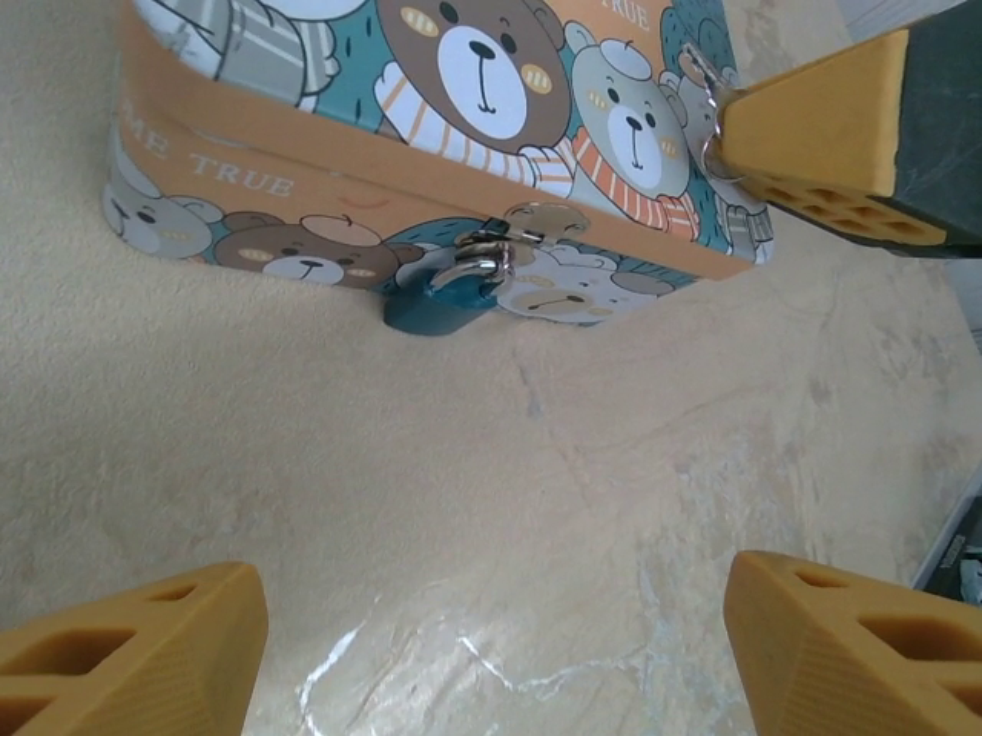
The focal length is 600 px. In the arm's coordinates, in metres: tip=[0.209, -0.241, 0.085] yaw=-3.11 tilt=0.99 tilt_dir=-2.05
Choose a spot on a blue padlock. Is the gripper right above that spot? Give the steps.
Blue padlock: at (436, 305)
Spot straight below the gripper: (319, 591)
Gap right in the picture ~ 0.017 m
Gap up in the picture ~ 0.075 m
Picture right, in the arm's axes = (cos(yaw), sin(yaw)) = (cos(-3.11), sin(-3.11)) = (-1.000, -0.032)
Picture up, in the arm's axes = (-sin(yaw), cos(yaw)) = (0.032, -1.000)
Move = gap right * picture right + gap up * picture up = 0.017 * (-1.000, -0.032) + 0.075 * (0.032, -1.000) = (-0.015, -0.076) m
Goal = tip + move = (0.209, -0.241) + (-0.015, -0.076) = (0.194, -0.317) m
Distance to move = sqrt((-0.015)**2 + (-0.076)**2) = 0.077 m
Lined up (within 0.02 m)? 0.077 >= 0.02, so no
